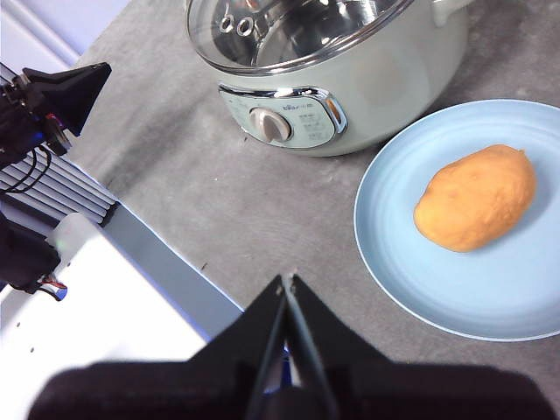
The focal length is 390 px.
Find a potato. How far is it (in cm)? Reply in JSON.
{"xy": [477, 197], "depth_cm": 27.3}
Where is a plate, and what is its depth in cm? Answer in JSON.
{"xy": [494, 292], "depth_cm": 29.0}
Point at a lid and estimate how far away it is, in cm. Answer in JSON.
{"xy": [248, 37], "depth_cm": 41.3}
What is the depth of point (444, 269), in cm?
31.1
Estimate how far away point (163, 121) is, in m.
0.554
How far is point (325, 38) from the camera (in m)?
0.454
